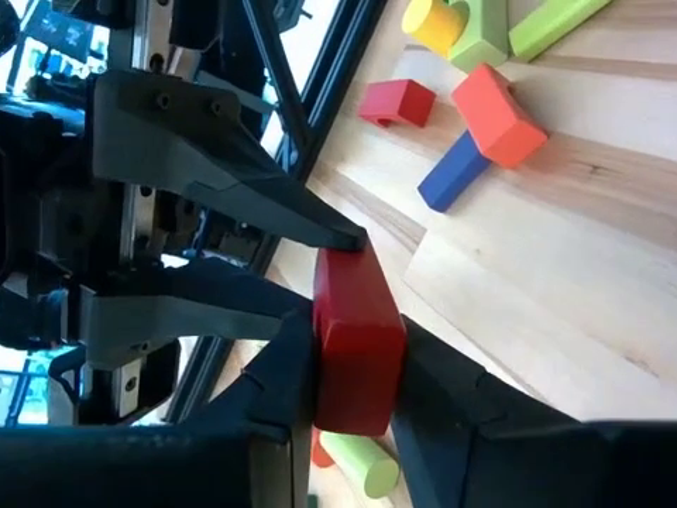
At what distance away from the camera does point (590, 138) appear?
0.263 meters

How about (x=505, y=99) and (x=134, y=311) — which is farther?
(x=505, y=99)

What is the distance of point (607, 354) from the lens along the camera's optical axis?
0.227m

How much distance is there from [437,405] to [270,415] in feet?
0.084

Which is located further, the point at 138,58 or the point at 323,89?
the point at 323,89

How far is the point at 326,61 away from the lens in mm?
524

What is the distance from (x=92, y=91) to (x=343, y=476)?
0.326m

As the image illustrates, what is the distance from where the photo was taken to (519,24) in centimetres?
30.2

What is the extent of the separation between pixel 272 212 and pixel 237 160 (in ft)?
0.086

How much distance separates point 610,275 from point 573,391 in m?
0.060

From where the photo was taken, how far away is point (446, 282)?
1.052 ft

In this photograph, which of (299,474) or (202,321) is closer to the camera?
(299,474)

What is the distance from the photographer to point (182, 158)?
0.126 m

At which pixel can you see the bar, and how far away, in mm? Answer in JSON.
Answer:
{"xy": [354, 343], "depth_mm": 85}

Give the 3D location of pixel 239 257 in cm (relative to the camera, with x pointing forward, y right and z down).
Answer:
(53.8, -11.9, 0.4)

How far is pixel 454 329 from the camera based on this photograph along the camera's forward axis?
30.5 cm

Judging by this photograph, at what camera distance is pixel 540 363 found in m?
0.253

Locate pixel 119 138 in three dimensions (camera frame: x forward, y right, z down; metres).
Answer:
(0.121, -0.060, -0.032)
